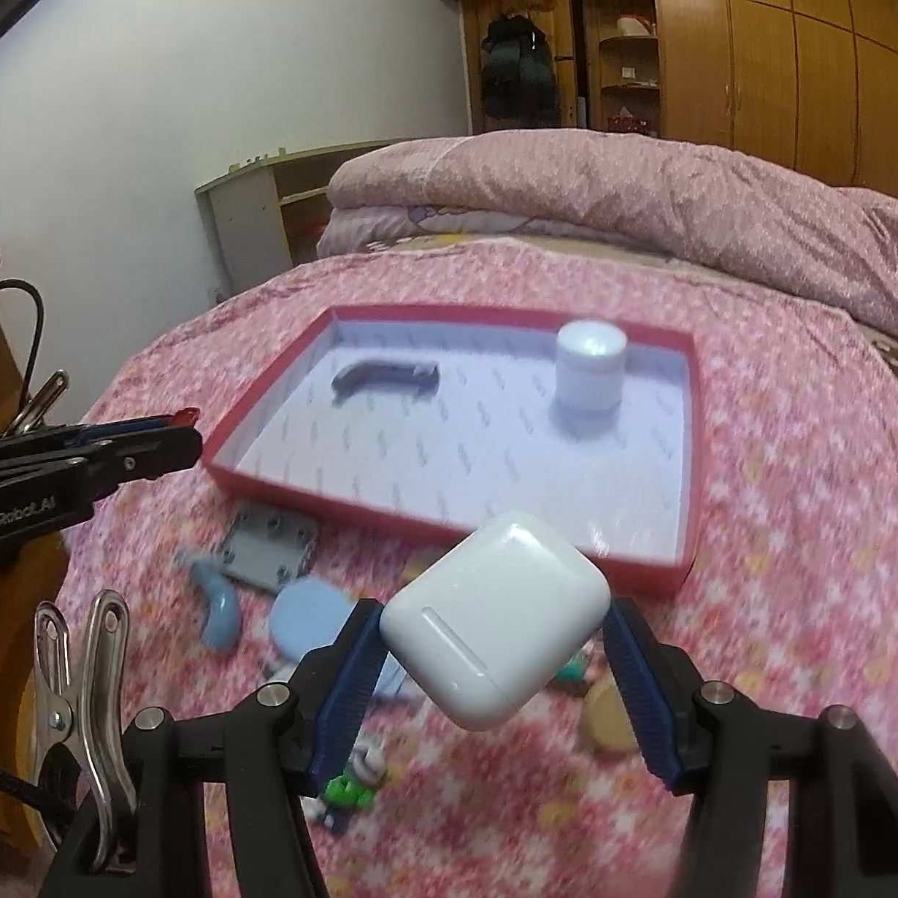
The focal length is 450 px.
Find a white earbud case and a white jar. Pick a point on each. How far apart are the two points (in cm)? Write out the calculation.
White earbud case: at (496, 630), depth ≈ 10.4 cm
White jar: at (590, 366), depth ≈ 23.6 cm
Offset in the image plane ≈ 11.3 cm
Depth offset = 23.6 - 10.4 = 13.2 cm
Distance = √(offset in the image plane² + depth offset²) = √(11.3² + 13.2²) = 17.4 cm
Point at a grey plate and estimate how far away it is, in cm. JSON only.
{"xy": [272, 550], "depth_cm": 22.1}
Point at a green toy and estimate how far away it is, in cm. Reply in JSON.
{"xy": [345, 789], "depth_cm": 13.9}
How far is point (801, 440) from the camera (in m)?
0.22
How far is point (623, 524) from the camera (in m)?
0.22
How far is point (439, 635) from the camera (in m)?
0.10
